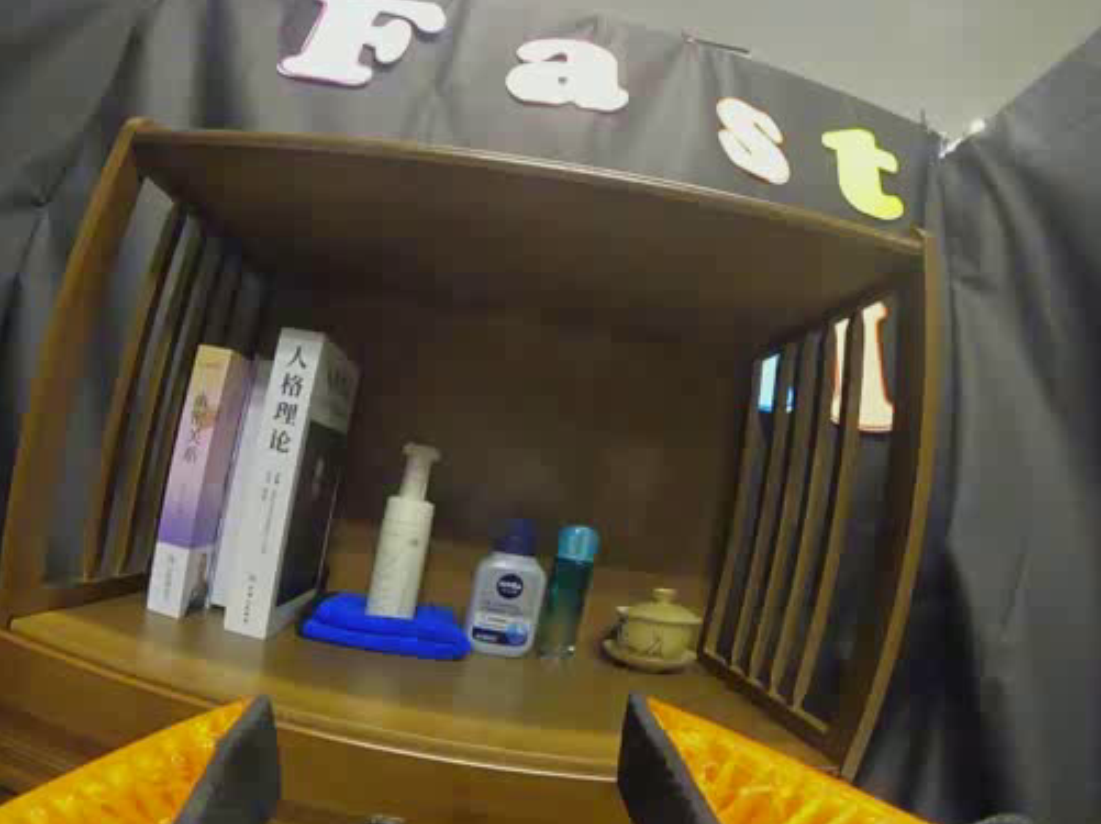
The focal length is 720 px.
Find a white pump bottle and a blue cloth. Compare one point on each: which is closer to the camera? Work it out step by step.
White pump bottle: pixel (409, 513), depth ≈ 62.2 cm
Blue cloth: pixel (339, 622), depth ≈ 54.5 cm
Comparison: 54.5 < 62.2
Closer: blue cloth
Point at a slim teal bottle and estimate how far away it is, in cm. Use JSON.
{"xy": [574, 557], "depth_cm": 62.0}
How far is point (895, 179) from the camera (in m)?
1.437
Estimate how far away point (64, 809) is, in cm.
8.5
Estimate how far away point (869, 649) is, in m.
0.367
